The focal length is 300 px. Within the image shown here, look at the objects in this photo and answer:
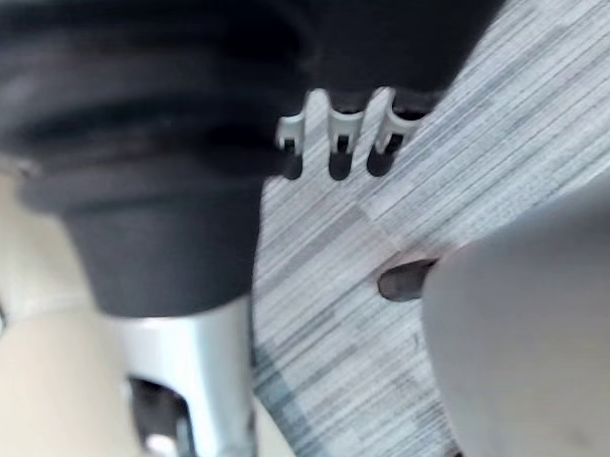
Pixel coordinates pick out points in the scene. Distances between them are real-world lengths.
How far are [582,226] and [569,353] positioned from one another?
0.057 meters

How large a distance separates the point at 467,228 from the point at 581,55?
39.7 cm

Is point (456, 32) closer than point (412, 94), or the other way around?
point (456, 32)

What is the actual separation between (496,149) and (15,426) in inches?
30.99

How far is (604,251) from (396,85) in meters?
0.118

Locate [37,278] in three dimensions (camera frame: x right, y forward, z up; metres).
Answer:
(-0.314, 0.335, -0.059)

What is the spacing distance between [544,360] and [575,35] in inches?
29.52

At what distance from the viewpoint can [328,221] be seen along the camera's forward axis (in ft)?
2.047

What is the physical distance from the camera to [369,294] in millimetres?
571

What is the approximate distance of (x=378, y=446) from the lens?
51.0cm

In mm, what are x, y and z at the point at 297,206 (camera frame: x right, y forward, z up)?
(-15, 649, 47)

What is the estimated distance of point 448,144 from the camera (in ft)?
1.974

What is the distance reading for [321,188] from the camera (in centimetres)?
64.5

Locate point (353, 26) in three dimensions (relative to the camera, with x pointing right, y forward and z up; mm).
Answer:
(9, 62, 40)

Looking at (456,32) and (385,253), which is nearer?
(456,32)

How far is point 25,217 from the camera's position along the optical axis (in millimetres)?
372

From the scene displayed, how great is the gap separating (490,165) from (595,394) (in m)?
0.540

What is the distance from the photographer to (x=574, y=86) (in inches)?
22.69

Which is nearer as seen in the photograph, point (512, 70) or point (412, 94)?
point (412, 94)

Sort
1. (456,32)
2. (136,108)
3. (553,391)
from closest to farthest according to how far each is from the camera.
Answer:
(136,108) < (456,32) < (553,391)

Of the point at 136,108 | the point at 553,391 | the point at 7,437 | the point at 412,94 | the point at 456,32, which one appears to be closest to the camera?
the point at 136,108

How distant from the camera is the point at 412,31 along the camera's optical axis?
68 millimetres

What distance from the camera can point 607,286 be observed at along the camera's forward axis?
123mm
